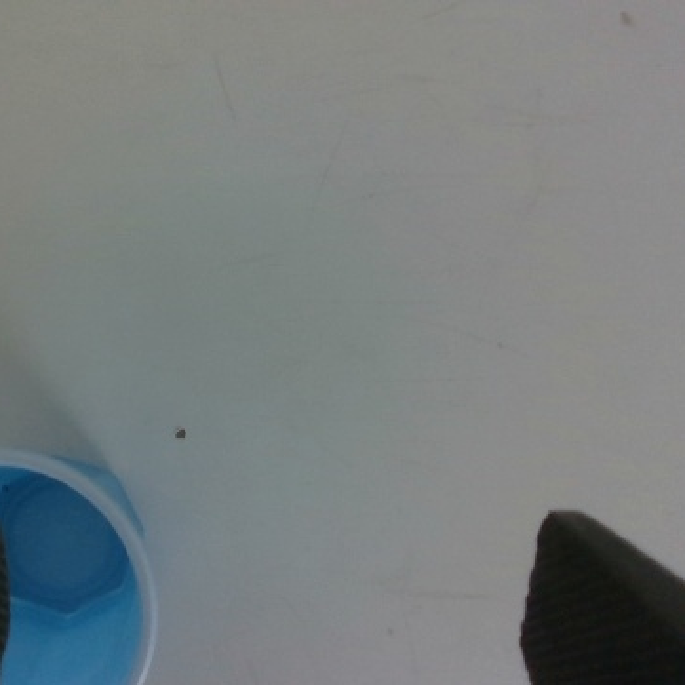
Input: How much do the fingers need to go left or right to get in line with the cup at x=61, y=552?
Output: left: 56 mm
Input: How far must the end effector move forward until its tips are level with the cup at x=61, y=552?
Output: 125 mm
